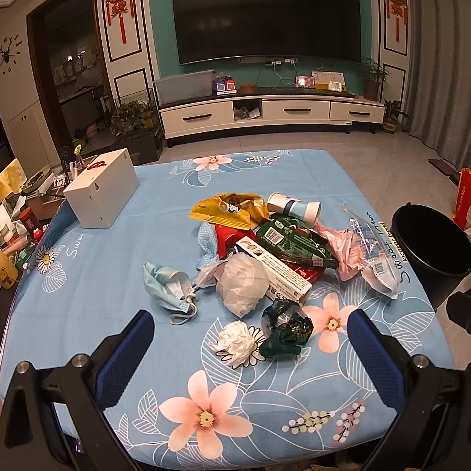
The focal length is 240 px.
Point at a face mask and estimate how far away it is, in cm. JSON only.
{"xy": [169, 285], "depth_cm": 31.1}
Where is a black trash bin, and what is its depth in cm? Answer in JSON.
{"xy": [439, 250], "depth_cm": 45.6}
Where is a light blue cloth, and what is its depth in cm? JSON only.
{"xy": [90, 292], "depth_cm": 35.0}
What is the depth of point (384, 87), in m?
1.765
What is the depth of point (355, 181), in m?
1.313
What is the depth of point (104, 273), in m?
0.381
